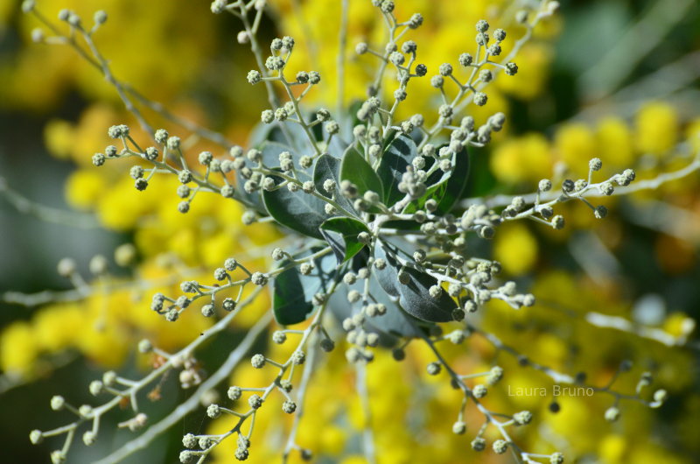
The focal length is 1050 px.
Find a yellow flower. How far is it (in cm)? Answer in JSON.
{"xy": [521, 159], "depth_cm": 21.2}
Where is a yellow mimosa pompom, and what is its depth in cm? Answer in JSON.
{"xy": [656, 128], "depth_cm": 21.6}
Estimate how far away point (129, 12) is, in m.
0.26
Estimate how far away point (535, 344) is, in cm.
20.6
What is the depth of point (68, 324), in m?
0.22
